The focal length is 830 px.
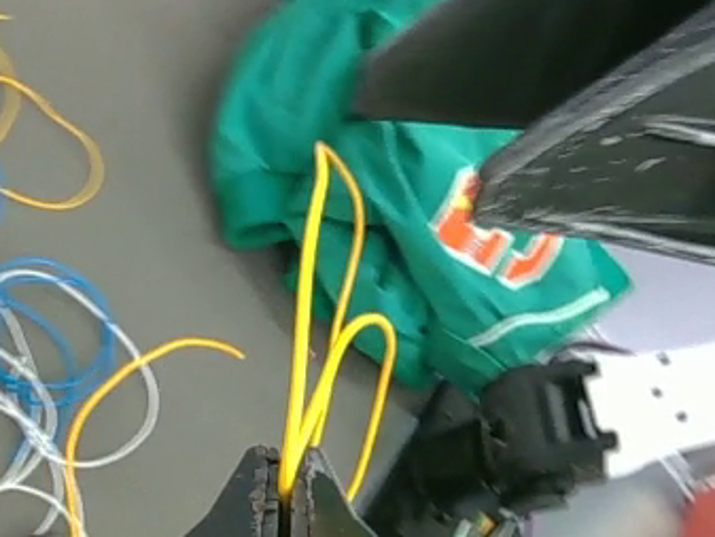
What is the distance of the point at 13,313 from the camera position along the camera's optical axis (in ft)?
1.477

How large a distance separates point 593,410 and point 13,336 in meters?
0.339

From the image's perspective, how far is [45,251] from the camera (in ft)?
1.586

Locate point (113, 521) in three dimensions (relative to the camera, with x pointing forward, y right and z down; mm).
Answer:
(434, -134, 138)

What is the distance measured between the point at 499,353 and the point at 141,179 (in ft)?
0.911

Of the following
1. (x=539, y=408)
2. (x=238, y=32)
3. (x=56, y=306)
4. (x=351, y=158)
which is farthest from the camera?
(x=238, y=32)

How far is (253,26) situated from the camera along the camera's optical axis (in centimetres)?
71.6

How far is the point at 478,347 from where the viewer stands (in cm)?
58.8

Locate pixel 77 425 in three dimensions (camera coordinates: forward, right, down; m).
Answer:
(0.446, -0.157, 0.087)

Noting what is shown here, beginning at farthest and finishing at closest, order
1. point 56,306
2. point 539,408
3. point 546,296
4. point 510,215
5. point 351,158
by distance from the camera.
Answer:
point 546,296 → point 351,158 → point 539,408 → point 56,306 → point 510,215

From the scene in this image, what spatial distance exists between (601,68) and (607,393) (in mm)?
322

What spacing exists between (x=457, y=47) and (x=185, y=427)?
35.2cm

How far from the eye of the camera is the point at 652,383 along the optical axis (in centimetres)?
50.0

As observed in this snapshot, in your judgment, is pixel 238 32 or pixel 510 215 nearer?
pixel 510 215

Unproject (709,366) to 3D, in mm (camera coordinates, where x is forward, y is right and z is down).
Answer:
(497, 204, 58)

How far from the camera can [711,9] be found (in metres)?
0.164

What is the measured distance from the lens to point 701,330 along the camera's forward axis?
0.780 metres

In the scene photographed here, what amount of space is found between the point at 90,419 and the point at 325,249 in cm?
19.6

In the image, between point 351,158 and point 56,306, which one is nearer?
point 56,306

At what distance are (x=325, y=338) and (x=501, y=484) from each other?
15.9cm

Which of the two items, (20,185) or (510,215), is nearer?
(510,215)

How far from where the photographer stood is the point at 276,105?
0.577m

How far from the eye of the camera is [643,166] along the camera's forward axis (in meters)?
0.169
